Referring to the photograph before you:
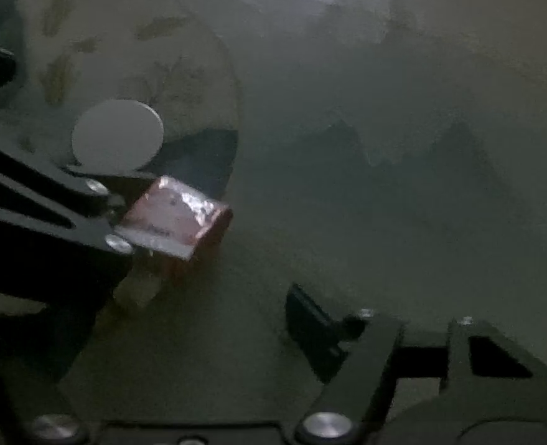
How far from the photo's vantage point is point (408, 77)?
233 mm

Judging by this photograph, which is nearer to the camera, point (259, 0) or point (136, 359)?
point (136, 359)

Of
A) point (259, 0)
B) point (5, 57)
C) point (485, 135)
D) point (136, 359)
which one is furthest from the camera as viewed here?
point (259, 0)

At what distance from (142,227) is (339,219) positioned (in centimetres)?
8.2

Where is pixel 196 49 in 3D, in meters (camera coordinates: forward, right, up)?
(0.225, -0.038, 0.089)

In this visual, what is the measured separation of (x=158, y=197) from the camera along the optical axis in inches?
6.04

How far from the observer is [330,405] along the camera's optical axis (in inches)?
2.60

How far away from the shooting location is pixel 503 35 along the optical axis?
268 mm

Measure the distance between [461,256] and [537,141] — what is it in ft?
0.317

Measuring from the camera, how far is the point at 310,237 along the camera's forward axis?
0.604 ft

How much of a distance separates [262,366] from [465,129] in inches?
6.07

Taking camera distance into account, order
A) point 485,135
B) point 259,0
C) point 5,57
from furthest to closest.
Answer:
point 259,0
point 485,135
point 5,57

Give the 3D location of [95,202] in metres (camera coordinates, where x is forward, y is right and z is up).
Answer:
(0.119, -0.048, 0.005)

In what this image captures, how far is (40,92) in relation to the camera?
201mm

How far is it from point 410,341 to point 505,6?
0.303 meters

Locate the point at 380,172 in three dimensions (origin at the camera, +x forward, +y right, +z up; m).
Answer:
(0.203, 0.048, 0.022)

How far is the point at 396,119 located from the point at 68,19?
7.39 inches

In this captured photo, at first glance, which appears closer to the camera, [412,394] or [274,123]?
[412,394]

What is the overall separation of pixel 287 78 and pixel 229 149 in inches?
2.07

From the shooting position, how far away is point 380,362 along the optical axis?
0.255ft

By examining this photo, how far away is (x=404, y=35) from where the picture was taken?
25.0 centimetres

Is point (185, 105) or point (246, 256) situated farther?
point (185, 105)

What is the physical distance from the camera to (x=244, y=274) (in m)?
0.173
